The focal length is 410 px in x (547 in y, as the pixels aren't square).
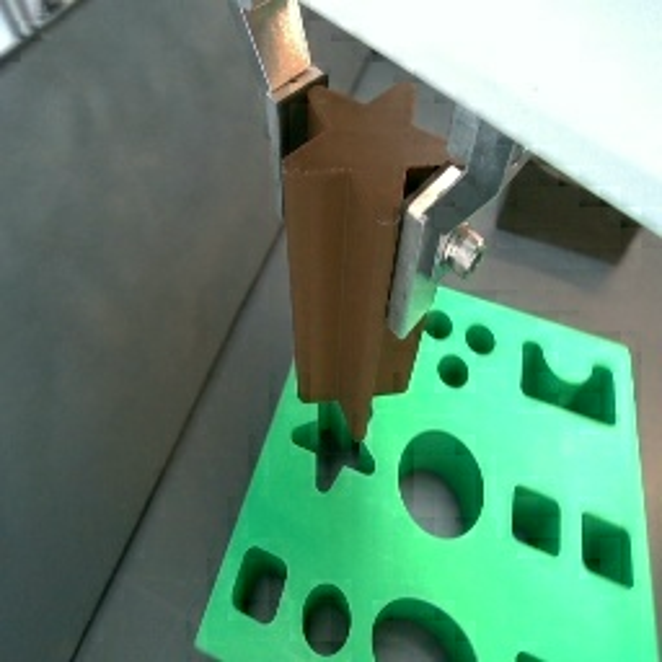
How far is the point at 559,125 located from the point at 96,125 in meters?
0.33

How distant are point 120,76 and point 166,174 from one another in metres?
0.07

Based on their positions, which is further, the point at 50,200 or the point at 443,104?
the point at 443,104

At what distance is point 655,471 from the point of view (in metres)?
0.30

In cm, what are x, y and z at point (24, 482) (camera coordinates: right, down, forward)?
(-18.2, 6.8, 24.4)

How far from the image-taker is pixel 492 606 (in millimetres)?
218

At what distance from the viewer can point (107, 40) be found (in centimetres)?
31.6

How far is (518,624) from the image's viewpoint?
214 mm

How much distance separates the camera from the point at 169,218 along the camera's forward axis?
332 mm

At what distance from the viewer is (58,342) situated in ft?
0.87

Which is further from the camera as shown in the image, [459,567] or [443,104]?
[443,104]

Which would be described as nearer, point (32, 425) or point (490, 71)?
point (490, 71)

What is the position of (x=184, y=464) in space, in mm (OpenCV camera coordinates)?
(-107, 76, 312)

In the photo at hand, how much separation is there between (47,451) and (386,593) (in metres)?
0.22

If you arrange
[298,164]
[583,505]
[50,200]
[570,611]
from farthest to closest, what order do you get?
[50,200], [583,505], [570,611], [298,164]

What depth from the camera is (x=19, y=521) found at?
0.24 meters

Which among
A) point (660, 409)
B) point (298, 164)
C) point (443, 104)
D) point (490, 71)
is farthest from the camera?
point (443, 104)

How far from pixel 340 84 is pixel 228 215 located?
0.24 meters

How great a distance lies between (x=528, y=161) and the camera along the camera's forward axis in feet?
1.22

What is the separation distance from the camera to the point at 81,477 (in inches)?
10.47

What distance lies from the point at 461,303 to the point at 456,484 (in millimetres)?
102

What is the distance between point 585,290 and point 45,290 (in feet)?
1.47

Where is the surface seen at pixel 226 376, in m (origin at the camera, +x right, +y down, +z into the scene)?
(-0.083, 0.027, 0.347)
